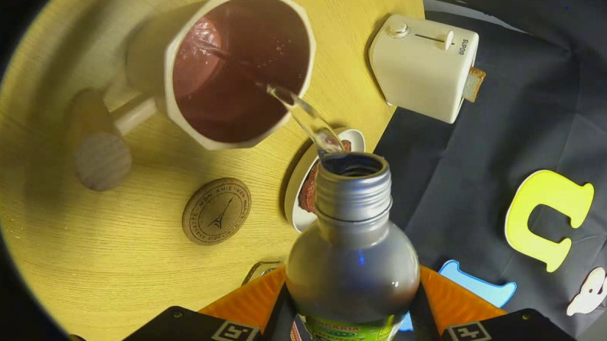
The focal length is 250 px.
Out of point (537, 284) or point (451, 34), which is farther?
point (537, 284)

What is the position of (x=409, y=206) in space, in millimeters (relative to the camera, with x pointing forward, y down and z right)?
(622, 111, 279)

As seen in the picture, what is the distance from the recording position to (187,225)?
0.809ft

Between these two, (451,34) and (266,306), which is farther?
(451,34)

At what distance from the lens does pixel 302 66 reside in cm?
13.2

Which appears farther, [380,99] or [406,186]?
[406,186]

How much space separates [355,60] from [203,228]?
0.357 m

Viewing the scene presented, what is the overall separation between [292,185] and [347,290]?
0.248 m

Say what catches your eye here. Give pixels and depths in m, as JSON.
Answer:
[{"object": "cup", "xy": [240, 68], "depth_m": 0.163}]

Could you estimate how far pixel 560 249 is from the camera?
15.63 inches

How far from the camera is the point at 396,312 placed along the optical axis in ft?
0.298

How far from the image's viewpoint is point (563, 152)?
424 mm

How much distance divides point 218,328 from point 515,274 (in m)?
0.783

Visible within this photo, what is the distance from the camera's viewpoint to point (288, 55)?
134 mm

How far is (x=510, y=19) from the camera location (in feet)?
1.526

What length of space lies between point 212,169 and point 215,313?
180 mm

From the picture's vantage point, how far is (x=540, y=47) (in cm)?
45.2

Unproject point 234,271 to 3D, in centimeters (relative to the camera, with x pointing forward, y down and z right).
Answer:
(35.0, 17.6, -11.4)
